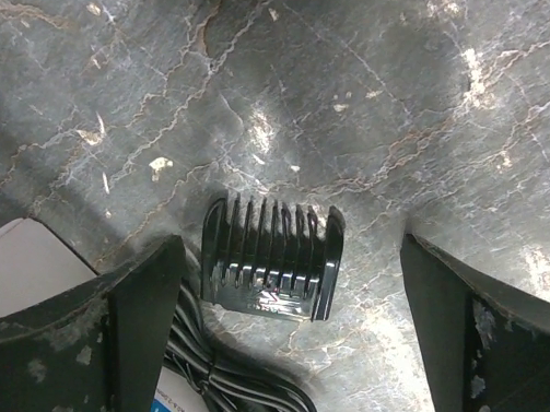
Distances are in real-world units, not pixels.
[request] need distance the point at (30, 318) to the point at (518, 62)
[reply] About 13.4 cm.
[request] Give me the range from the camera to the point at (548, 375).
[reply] 6.1 cm from the camera.
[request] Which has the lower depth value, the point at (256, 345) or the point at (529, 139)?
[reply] The point at (529, 139) is nearer the lens.
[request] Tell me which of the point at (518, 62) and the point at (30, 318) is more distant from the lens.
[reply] I think the point at (518, 62).
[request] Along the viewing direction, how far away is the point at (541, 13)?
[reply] I'd say 10.8 cm.
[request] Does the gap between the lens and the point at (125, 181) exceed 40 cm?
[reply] no
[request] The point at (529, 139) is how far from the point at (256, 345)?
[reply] About 13.3 cm, straight-line.
